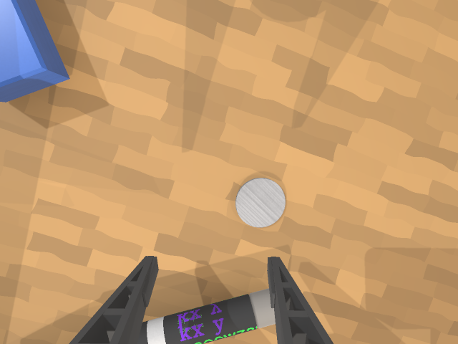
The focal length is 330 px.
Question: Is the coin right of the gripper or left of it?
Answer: right

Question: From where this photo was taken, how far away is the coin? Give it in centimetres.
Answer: approx. 16.1 cm

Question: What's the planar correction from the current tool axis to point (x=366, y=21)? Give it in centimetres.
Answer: right: 7.0 cm and up: 8.3 cm

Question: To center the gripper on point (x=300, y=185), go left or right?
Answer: right

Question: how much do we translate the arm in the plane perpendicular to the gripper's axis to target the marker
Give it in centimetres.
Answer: left: 0.2 cm and down: 3.9 cm

